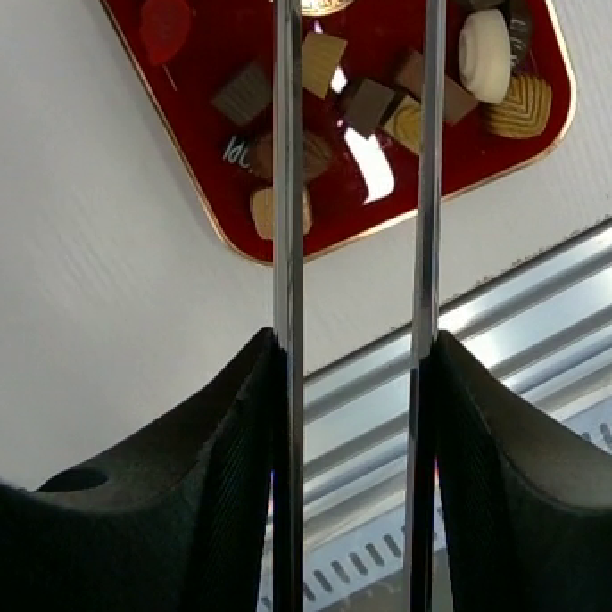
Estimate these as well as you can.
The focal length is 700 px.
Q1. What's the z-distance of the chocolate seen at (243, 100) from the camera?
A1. about 28.9 centimetres

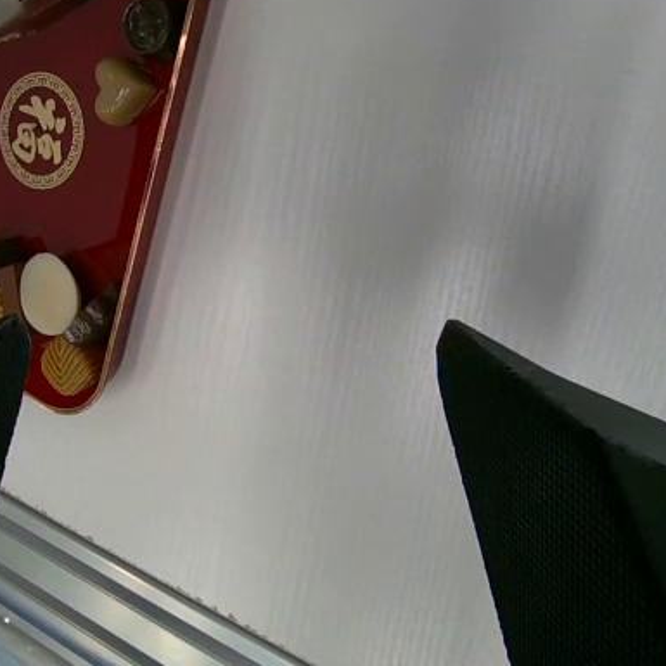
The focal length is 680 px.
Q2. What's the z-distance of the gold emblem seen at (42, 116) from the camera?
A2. about 32.2 centimetres

